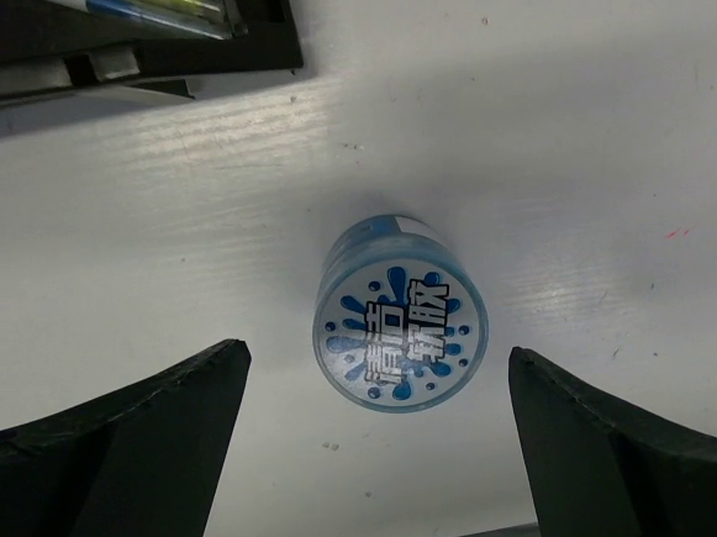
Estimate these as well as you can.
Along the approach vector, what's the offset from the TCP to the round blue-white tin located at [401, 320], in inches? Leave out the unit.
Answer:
0.8
